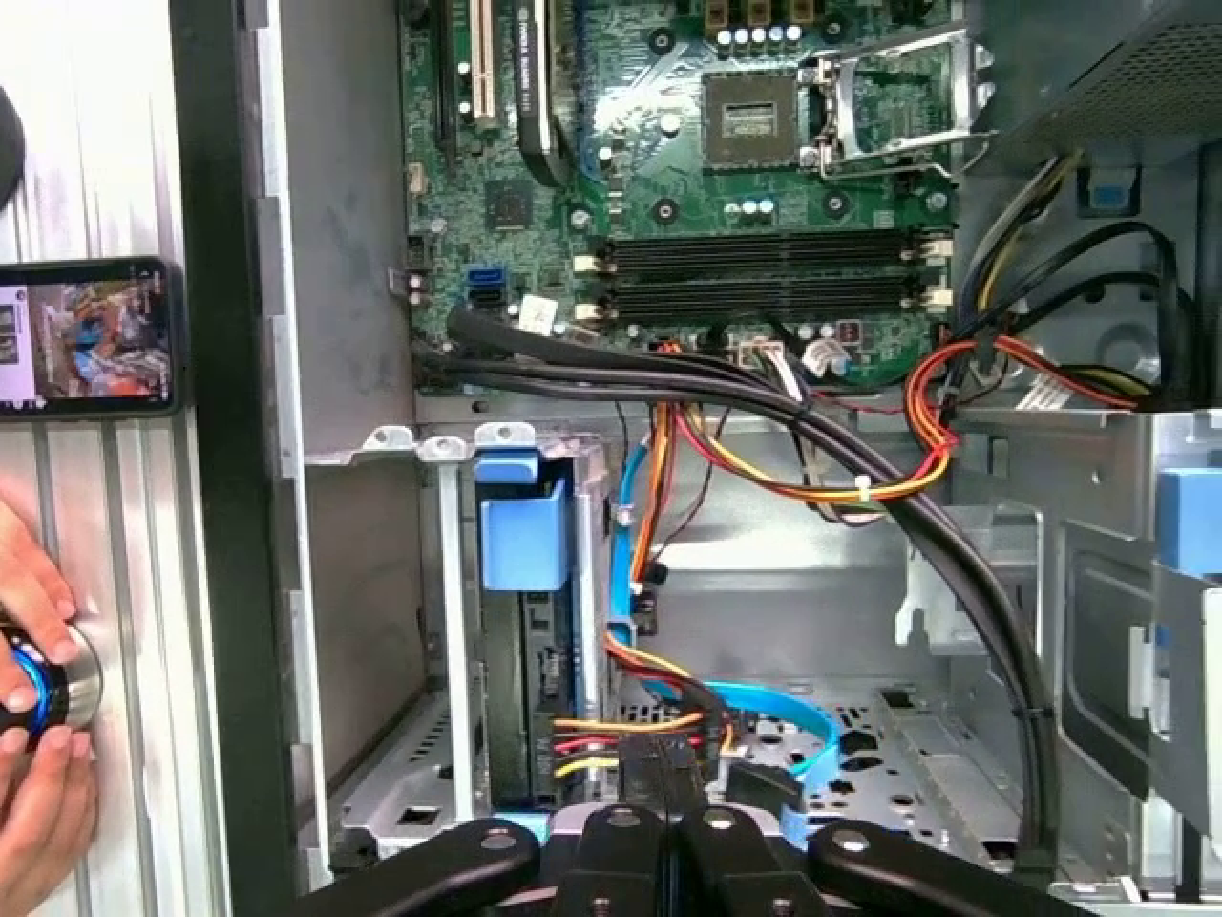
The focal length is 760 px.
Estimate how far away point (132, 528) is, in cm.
39.9
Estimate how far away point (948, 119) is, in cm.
32.2
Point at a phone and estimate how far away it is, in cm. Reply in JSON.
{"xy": [84, 335], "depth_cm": 37.9}
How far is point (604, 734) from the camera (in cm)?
21.6
